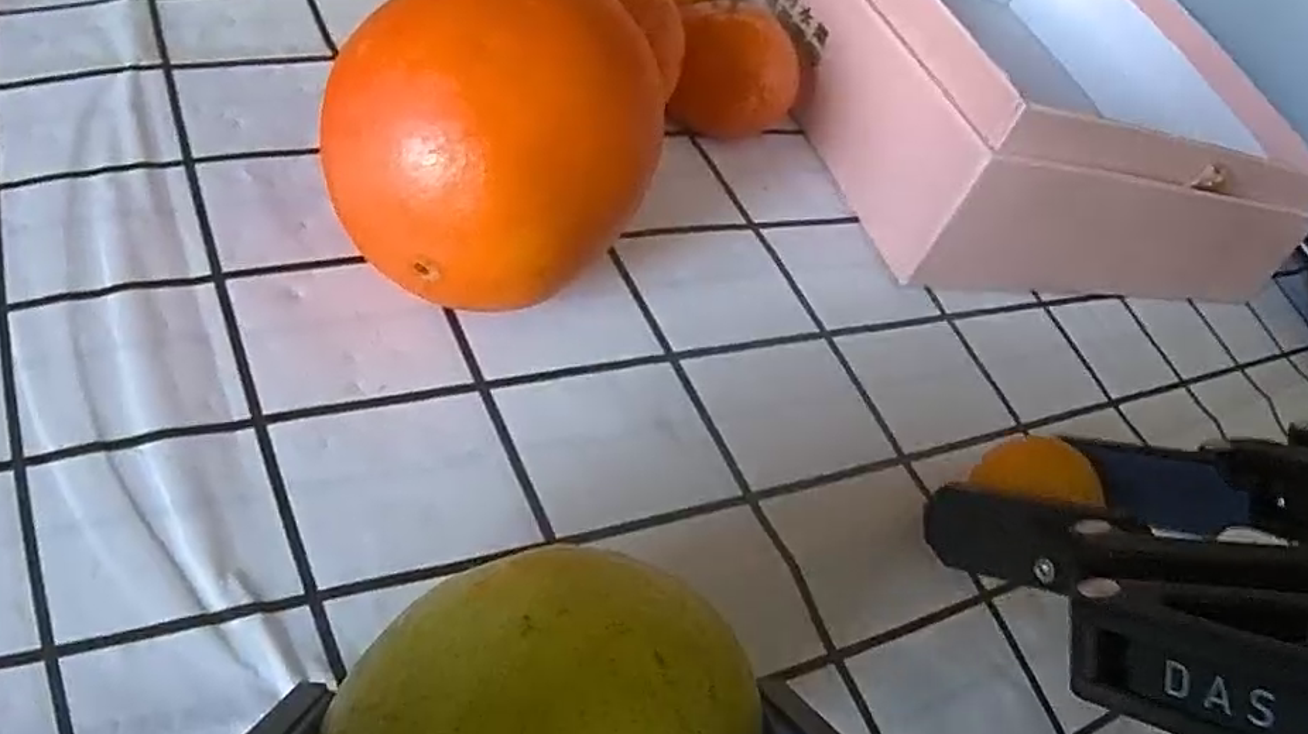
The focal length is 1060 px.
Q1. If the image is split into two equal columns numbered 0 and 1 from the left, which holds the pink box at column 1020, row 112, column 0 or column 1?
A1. column 1

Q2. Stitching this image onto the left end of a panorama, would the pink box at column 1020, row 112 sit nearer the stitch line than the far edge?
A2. yes

